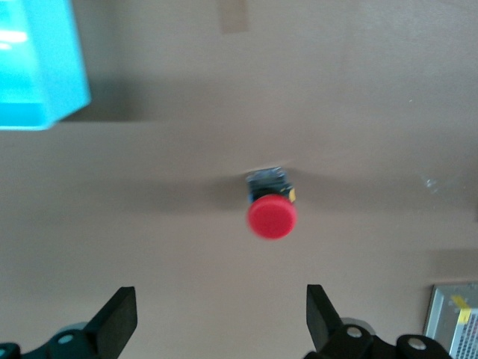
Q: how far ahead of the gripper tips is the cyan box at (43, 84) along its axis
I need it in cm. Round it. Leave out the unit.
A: 5
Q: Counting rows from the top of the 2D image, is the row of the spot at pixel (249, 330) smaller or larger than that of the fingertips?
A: larger
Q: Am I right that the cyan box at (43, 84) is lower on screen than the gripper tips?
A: no
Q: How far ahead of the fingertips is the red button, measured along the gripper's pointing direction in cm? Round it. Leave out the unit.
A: 7
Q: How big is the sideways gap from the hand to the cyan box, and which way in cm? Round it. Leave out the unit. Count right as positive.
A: -13
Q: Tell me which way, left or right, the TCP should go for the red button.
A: right
